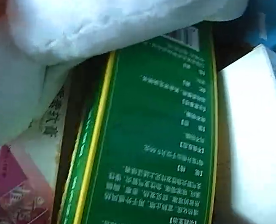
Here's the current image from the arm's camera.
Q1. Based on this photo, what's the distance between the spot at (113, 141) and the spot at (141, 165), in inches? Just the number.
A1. 0.5

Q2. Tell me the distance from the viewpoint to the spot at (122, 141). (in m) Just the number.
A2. 0.095

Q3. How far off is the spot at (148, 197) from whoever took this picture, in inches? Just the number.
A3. 3.6

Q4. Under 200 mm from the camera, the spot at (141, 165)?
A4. yes

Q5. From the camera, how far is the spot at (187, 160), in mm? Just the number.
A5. 104

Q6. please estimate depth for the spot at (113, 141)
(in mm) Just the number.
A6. 93

